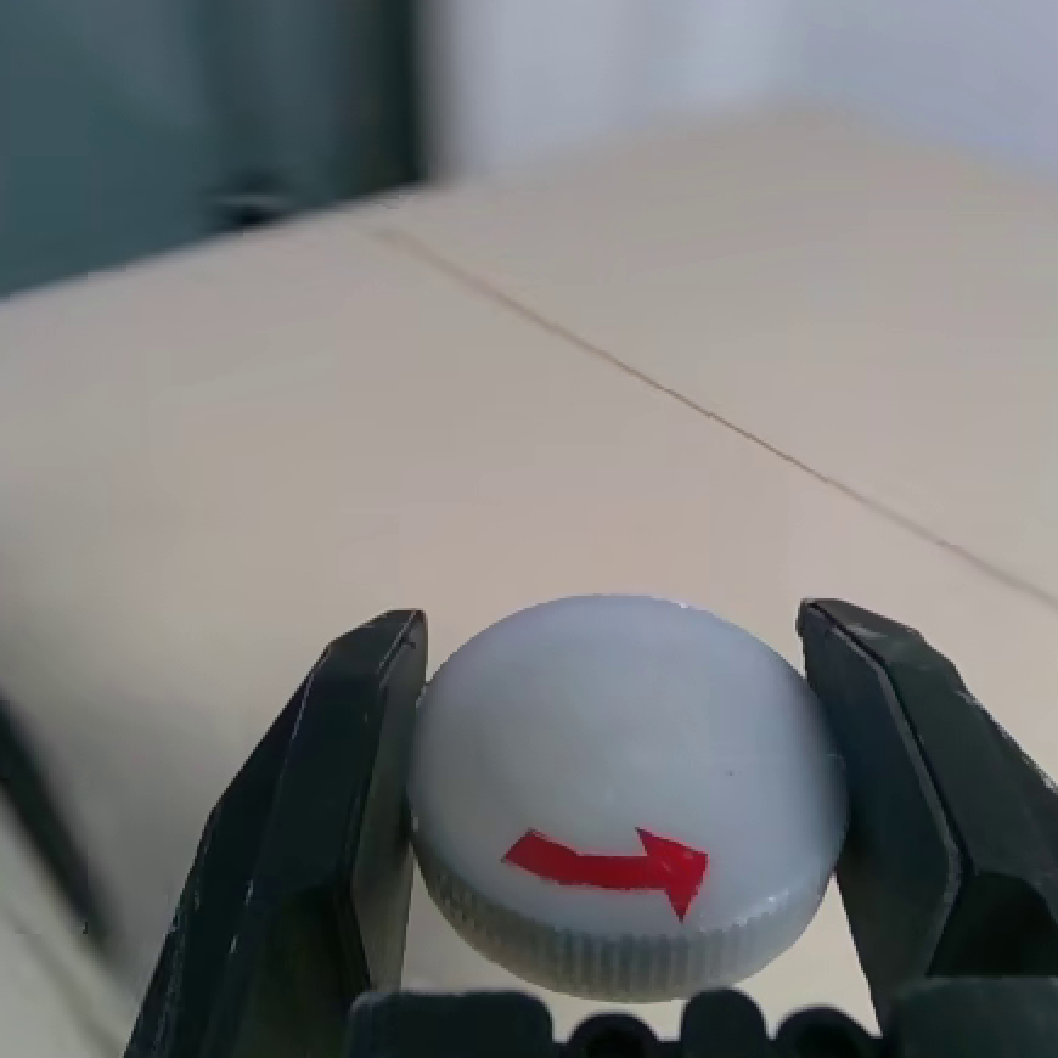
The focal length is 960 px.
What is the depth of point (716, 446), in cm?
56.4
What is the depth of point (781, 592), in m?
0.465
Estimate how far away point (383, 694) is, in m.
0.102
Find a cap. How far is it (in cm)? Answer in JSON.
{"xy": [626, 789], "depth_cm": 10.4}
